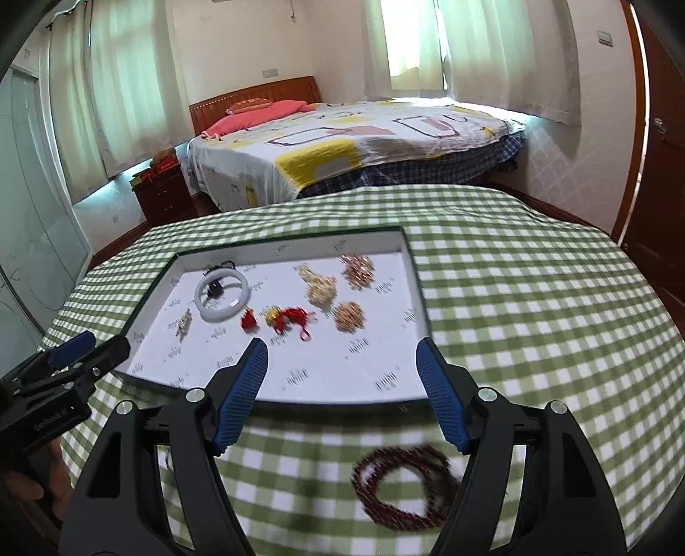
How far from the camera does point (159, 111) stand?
1557mm

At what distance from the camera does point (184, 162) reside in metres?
1.914

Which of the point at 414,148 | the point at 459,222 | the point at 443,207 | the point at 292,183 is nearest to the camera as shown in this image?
the point at 459,222

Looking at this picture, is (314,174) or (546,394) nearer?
(546,394)

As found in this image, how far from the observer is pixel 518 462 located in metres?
0.119

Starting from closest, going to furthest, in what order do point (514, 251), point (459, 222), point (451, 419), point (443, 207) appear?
point (451, 419) < point (514, 251) < point (459, 222) < point (443, 207)

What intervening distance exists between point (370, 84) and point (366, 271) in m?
2.140

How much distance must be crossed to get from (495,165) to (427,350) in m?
1.357

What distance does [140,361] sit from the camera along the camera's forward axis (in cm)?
23.2

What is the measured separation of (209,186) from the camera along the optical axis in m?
1.436

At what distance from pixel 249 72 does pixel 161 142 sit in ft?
3.633

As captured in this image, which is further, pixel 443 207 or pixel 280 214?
pixel 280 214

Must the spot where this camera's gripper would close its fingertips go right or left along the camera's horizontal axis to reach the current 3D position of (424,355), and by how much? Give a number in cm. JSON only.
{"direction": "right", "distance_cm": 3.4}

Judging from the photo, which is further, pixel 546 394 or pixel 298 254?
pixel 298 254

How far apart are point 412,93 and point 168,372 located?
197.3 cm

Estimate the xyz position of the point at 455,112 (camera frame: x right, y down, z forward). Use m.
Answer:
(0.595, -0.861, 1.106)

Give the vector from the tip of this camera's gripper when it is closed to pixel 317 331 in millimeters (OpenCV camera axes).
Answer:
(-25, 16, 115)

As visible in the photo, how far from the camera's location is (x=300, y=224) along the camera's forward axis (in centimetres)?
39.1

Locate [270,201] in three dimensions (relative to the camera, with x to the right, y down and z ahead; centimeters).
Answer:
(-17.6, -18.3, 61.4)

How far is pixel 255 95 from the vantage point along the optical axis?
6.725ft

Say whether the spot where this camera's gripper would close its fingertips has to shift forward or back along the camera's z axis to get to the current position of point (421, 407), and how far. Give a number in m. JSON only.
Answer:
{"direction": "forward", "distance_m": 0.027}

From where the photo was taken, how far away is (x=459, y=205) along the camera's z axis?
0.444 m

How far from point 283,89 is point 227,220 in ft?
8.219

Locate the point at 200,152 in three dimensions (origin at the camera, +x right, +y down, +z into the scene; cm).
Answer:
(-92.9, -81.1, 140.9)

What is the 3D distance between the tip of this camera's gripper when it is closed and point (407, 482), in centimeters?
10.9

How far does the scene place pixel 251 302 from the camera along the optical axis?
287 mm

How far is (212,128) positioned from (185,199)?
64.0 cm
